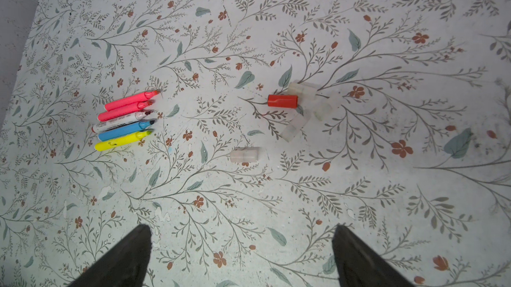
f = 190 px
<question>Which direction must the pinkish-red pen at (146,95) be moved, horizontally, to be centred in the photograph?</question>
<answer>right</answer>
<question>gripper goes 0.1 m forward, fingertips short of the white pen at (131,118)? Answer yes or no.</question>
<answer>Yes.</answer>
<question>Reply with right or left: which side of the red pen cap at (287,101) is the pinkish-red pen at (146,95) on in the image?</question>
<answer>left</answer>
